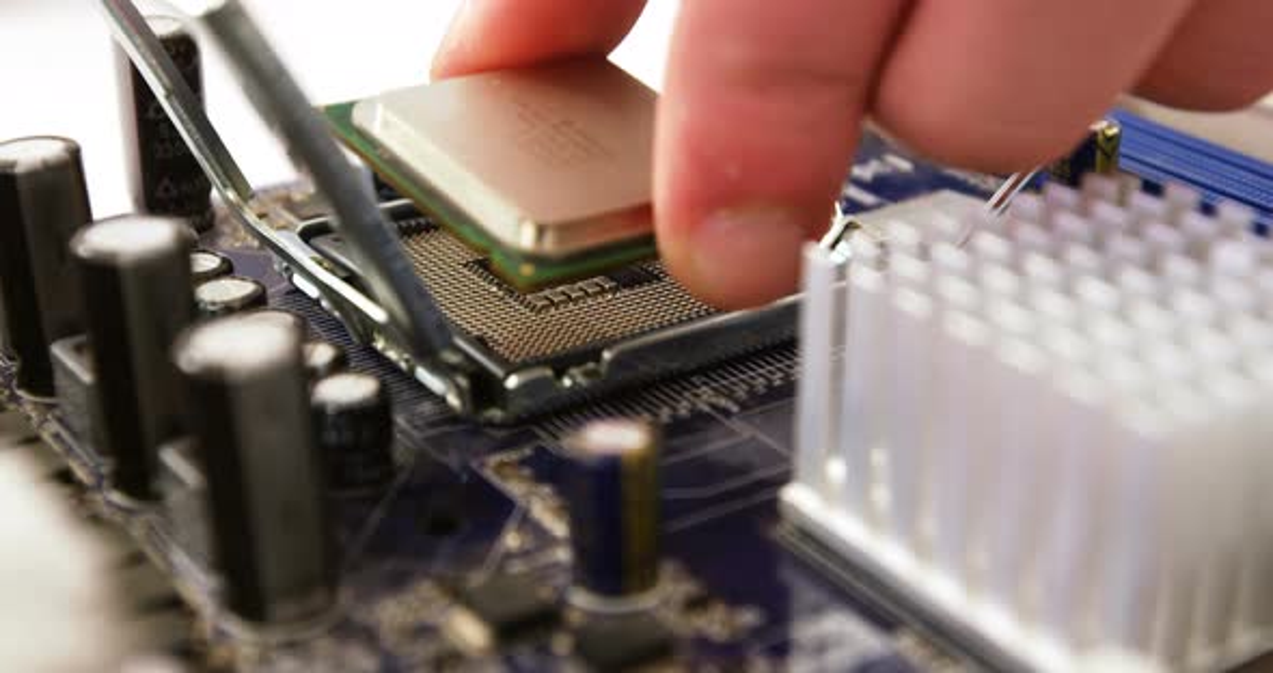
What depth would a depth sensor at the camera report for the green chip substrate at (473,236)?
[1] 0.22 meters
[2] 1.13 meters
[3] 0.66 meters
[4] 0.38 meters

[1]

